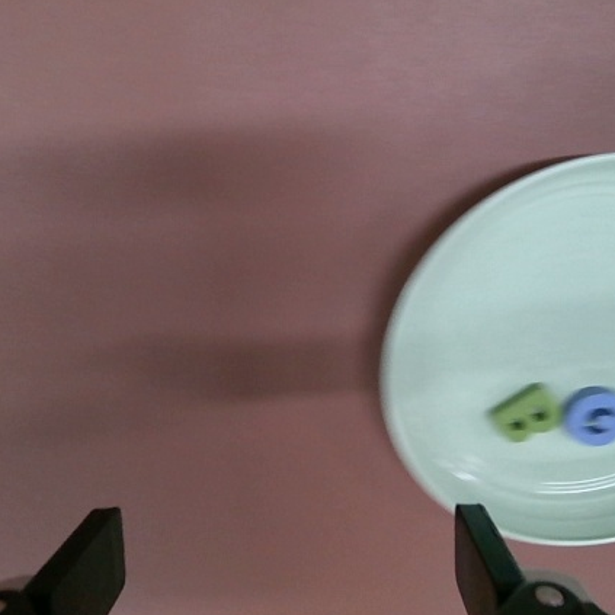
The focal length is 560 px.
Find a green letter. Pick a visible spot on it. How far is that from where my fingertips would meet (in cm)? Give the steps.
Where the fingertips would meet: at (289, 515), depth ~ 16.4 cm
Green letter: at (527, 413), depth ~ 28.2 cm
Ahead = object depth - fingertip depth = 28.2 - 16.4 = 11.8 cm
Right of the fingertips ~ 11.2 cm
Down from the fingertips ~ -0.8 cm
Distance = sqrt(ahead**2 + right**2 + down**2) = sqrt(11.8**2 + 11.2**2 + (-0.8)**2) = 16.3 cm
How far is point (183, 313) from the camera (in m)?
0.276
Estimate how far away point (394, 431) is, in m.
0.268
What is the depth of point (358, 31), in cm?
23.3
